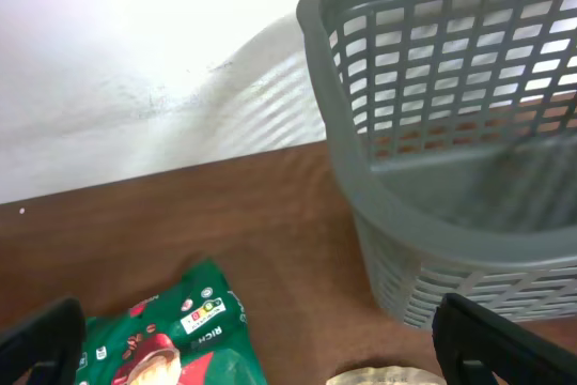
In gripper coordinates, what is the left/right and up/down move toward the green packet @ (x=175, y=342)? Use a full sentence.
It's 0.093 m left and 0.220 m down in the gripper's frame.
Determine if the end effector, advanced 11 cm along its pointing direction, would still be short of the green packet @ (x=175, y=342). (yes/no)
yes
